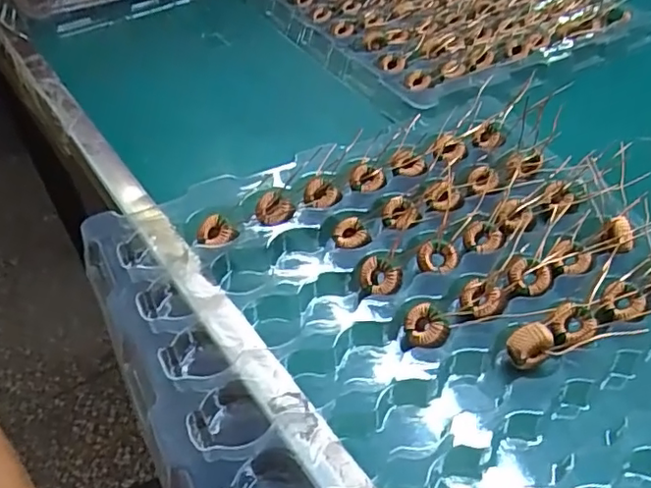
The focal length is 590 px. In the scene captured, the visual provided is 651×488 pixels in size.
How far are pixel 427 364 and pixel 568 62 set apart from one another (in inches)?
12.82

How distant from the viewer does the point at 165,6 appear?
591 millimetres

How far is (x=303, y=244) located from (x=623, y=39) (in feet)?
1.216

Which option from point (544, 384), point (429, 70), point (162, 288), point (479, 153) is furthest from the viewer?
point (429, 70)

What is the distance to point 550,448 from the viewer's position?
256 millimetres

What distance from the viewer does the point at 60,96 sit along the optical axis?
46.3 centimetres

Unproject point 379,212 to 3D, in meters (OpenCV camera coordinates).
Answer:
(0.032, -0.019, 0.347)

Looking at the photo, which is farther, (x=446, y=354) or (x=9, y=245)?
(x=9, y=245)

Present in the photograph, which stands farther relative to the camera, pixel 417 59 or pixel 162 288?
pixel 417 59

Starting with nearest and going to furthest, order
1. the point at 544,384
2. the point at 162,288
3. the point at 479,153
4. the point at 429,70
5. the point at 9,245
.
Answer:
the point at 544,384 < the point at 162,288 < the point at 479,153 < the point at 429,70 < the point at 9,245

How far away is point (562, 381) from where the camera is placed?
0.860ft

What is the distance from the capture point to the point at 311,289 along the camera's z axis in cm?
31.6

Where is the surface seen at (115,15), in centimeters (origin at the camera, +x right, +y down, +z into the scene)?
(-19.5, -21.4, 56.3)

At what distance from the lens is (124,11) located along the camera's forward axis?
0.561 m

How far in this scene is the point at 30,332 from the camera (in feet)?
4.052

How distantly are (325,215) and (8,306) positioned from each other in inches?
45.88

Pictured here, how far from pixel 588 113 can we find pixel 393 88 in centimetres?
19.5

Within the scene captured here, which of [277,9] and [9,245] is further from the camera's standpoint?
[9,245]

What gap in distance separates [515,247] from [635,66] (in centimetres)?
30.5

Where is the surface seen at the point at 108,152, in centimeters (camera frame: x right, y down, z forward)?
(-14.8, -6.3, 41.8)

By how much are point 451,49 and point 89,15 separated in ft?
1.082

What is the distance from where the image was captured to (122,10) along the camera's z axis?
1.835ft

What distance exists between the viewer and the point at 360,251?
32.2 cm
